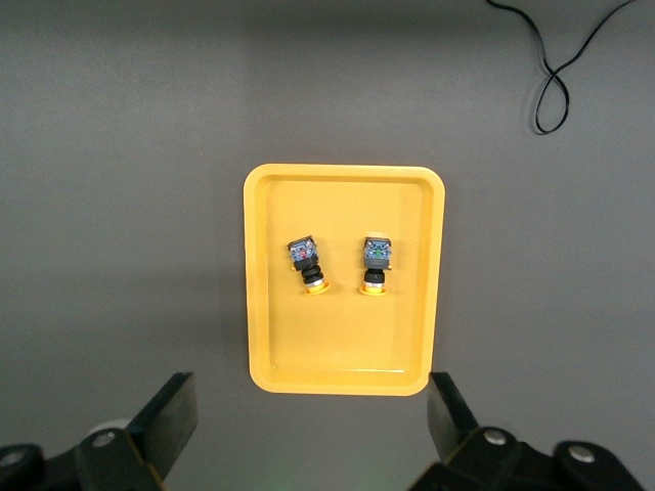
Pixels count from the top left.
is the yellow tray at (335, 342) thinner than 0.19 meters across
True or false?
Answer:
False
